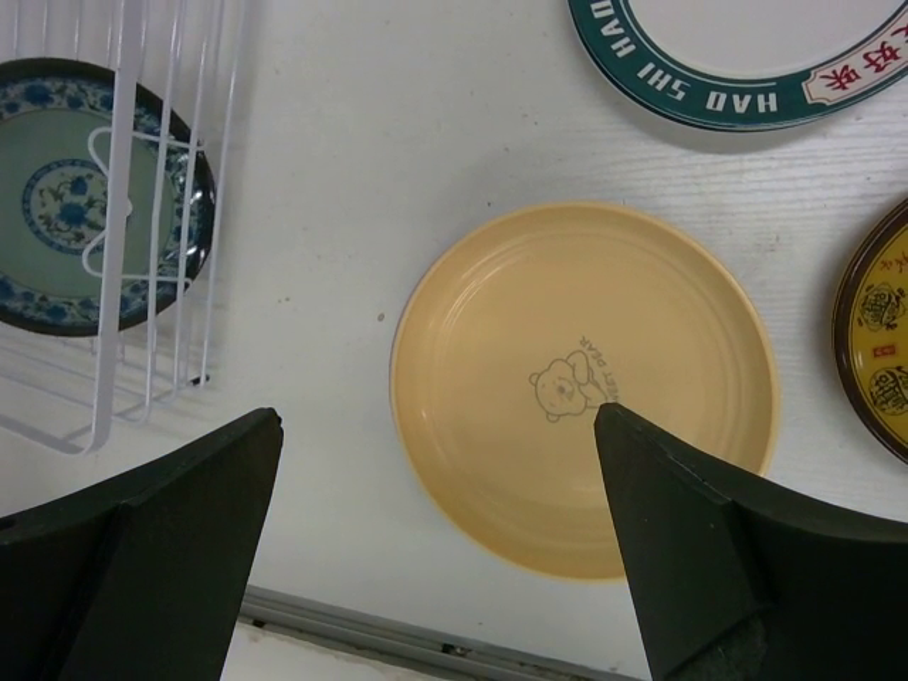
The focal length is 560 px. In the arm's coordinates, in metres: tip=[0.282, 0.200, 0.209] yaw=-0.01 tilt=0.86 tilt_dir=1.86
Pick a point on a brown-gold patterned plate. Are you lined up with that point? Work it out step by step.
Brown-gold patterned plate: pixel (871, 305)
Going straight down, the gripper lands at: (552, 358)
Gap right in the image ≈ 0.151 m
Gap up in the image ≈ 0.027 m
Image right, in the arm's axes = (cos(yaw), sin(yaw)) = (cos(-0.01), sin(-0.01)) = (1.000, -0.010)
Image up, in the arm's axes = (-sin(yaw), cos(yaw)) = (0.010, 1.000)
Move = gap right × image right + gap up × image up = 0.151 × (1.000, -0.010) + 0.027 × (0.010, 1.000) = (0.151, 0.025) m
Goal = tip + move = (0.282, 0.200) + (0.151, 0.025) = (0.433, 0.225) m
Length of the move = √(0.151² + 0.025²) = 0.153 m
Lined up (within 0.02 m)? 0.153 ≥ 0.02, so no
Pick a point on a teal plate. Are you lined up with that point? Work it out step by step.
Teal plate: pixel (698, 63)
Going straight down, the gripper lands at: (552, 358)
Gap right in the image ≈ 0.075 m
Gap up in the image ≈ 0.145 m
Image right, in the arm's axes = (cos(yaw), sin(yaw)) = (cos(-0.01), sin(-0.01)) = (1.000, -0.010)
Image up, in the arm's axes = (-sin(yaw), cos(yaw)) = (0.010, 1.000)
Move = gap right × image right + gap up × image up = 0.075 × (1.000, -0.010) + 0.145 × (0.010, 1.000) = (0.076, 0.144) m
Goal = tip + move = (0.282, 0.200) + (0.076, 0.144) = (0.358, 0.344) m
Length of the move = √(0.076² + 0.144²) = 0.163 m
Lined up (within 0.02 m)? 0.163 ≥ 0.02, so no
